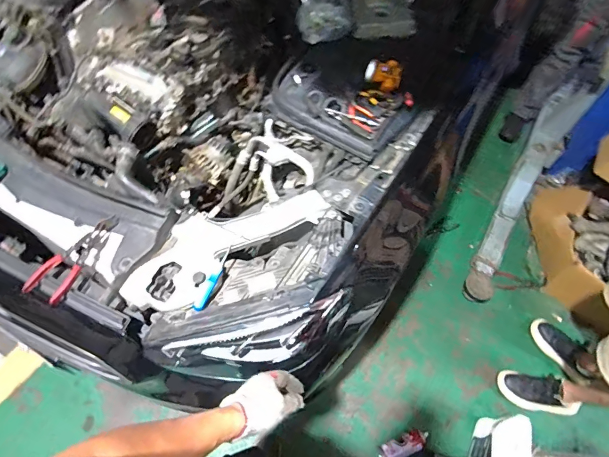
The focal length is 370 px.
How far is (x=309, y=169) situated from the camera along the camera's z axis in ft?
3.091

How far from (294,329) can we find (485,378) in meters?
1.018

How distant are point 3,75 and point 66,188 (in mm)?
577

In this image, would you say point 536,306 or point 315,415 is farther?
point 536,306

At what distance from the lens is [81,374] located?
4.630 ft

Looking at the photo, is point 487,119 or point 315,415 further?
point 487,119

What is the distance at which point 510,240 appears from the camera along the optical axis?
5.280 feet

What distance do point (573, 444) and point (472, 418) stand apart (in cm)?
37.0

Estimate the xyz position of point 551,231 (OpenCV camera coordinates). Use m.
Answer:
(1.035, 0.011, 1.562)

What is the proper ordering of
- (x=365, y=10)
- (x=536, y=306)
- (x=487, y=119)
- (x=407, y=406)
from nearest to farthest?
(x=365, y=10) → (x=407, y=406) → (x=536, y=306) → (x=487, y=119)

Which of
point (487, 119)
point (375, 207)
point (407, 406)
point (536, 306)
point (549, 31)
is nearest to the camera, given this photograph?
point (375, 207)

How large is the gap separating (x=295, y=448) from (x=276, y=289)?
0.768 metres

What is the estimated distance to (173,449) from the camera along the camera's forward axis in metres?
0.420

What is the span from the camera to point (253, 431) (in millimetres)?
555

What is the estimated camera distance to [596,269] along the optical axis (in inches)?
53.21

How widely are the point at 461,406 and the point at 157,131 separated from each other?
1.410m

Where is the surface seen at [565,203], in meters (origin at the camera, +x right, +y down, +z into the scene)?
(1.114, -0.107, 1.587)

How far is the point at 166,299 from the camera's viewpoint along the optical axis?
84.1 cm

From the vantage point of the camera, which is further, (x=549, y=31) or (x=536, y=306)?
(x=549, y=31)

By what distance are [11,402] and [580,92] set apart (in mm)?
2569

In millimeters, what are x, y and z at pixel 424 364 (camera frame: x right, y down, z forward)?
(476, 541, 1477)

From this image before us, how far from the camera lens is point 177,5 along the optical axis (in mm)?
1109

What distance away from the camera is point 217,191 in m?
1.199
